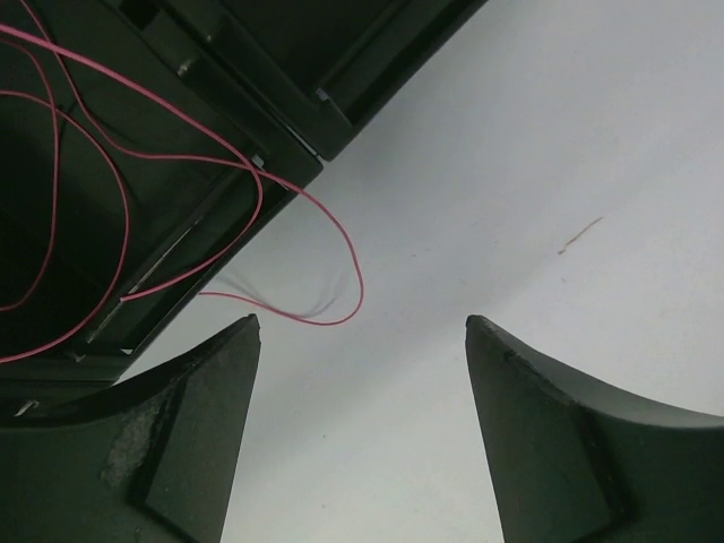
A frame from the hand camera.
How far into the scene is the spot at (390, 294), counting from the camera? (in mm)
Roughly 207 mm.

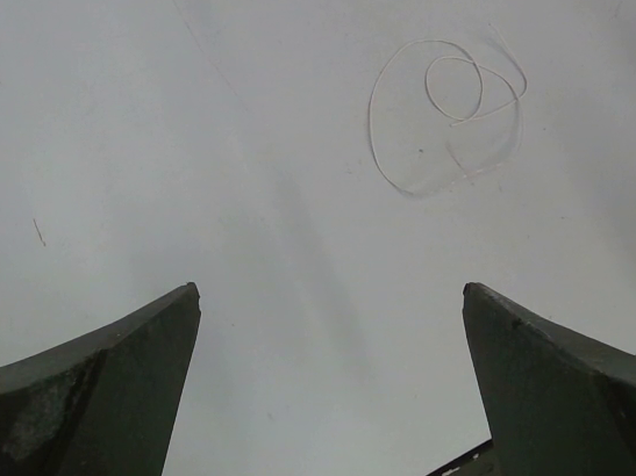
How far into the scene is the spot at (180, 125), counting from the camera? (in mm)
Roughly 412 mm.

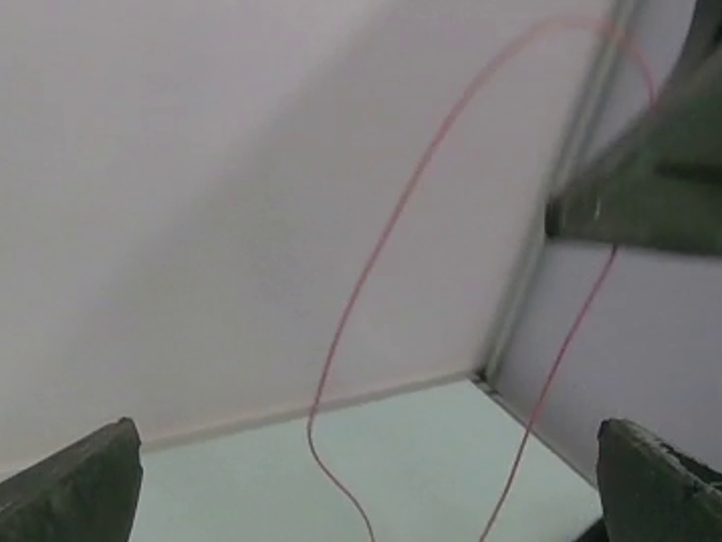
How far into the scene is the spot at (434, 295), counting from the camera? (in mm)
Roughly 1047 mm.

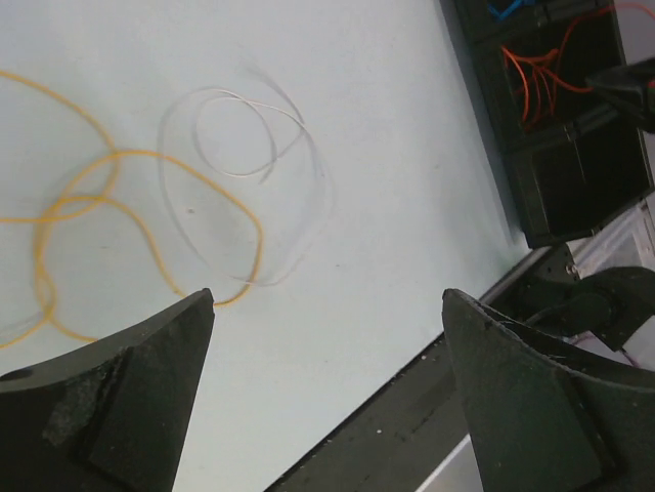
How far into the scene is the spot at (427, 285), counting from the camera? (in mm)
Roughly 440 mm.

